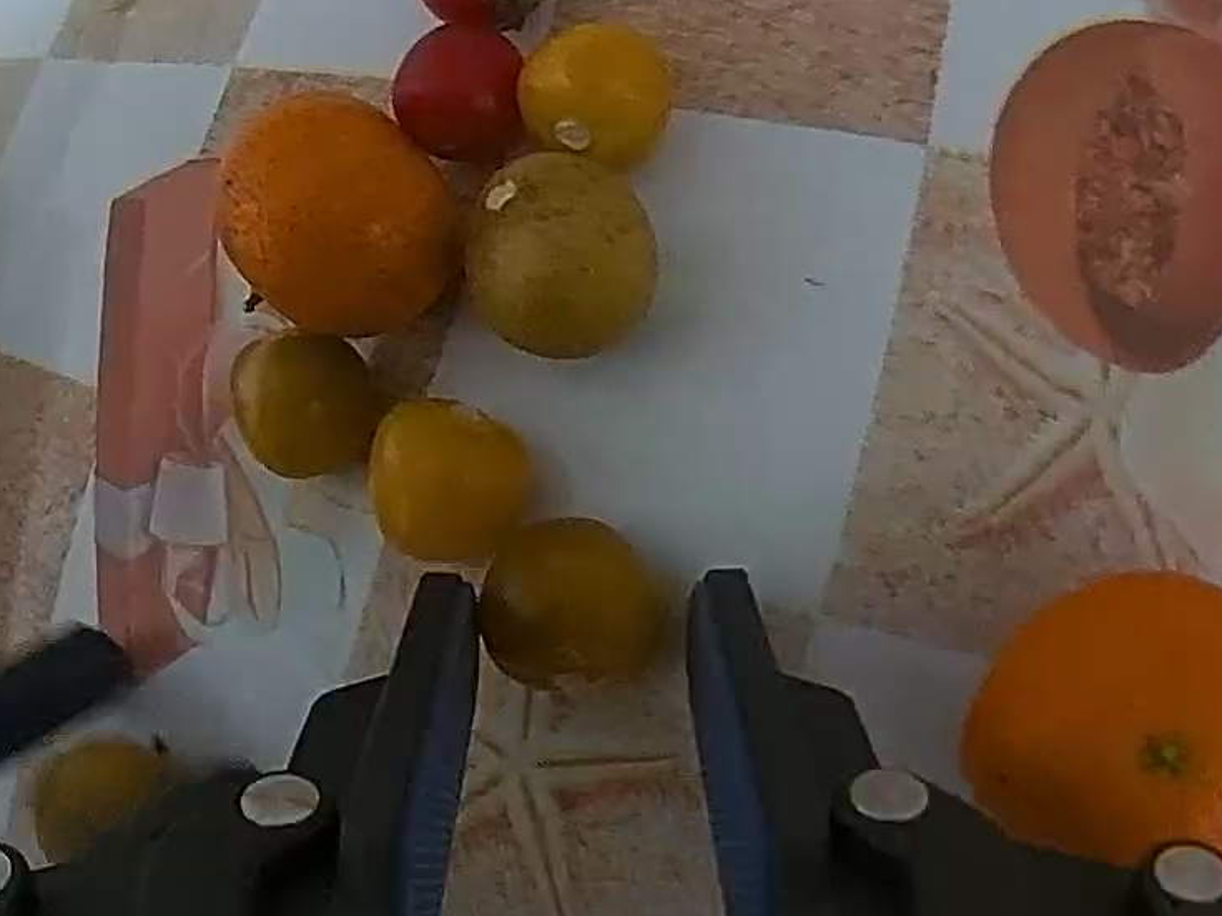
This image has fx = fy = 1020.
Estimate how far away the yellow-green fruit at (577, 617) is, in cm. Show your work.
Actual size: about 2.1 cm
Edges: (577, 517), (577, 682)
Size in pixels = 682 - 517 = 165 px
Depth = focal length * actual size / size in pixels = 1020 * 2.1 / 165 = 13.0 cm
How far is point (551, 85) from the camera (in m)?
0.139
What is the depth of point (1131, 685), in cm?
8.9
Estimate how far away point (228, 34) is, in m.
0.190
